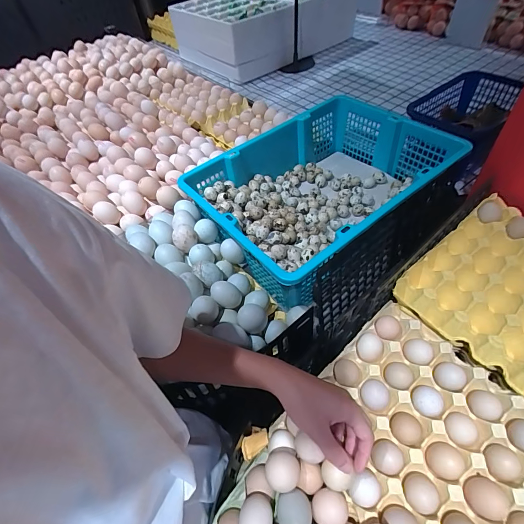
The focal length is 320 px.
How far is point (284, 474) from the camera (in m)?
0.342
